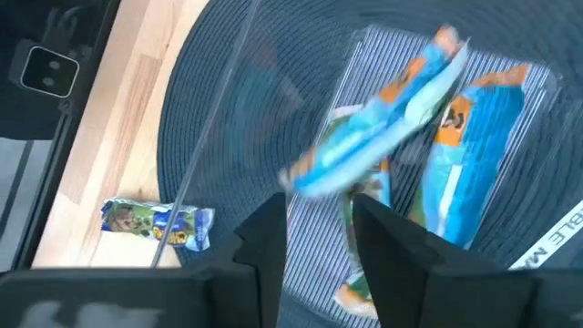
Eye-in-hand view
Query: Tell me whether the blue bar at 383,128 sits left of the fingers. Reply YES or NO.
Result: NO
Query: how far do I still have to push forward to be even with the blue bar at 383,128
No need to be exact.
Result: 0.07 metres
